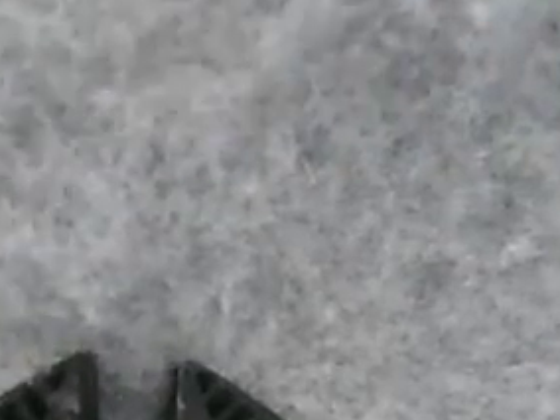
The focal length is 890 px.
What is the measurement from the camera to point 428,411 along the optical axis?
0.127 metres

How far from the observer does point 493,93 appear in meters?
0.117

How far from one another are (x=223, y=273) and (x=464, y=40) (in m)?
0.041

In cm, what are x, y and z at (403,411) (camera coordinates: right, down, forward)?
(1.7, 2.8, 12.7)

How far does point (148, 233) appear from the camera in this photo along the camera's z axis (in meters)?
0.112

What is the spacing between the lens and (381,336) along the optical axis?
12.3cm

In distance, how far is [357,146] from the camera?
0.115m

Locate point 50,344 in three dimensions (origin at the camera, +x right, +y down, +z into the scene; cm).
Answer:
(-3.0, 1.8, 11.3)

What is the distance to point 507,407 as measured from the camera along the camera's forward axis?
0.425 feet

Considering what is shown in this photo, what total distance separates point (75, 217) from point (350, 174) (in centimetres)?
3.5

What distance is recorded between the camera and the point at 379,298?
12.1cm

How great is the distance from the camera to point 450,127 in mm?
117

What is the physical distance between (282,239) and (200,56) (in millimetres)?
26

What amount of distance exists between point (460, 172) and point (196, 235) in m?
0.034

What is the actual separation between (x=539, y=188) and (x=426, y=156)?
0.016 m

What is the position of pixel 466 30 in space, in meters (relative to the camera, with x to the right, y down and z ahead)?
(0.022, -0.022, 0.114)

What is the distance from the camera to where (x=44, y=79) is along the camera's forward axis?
0.105 meters
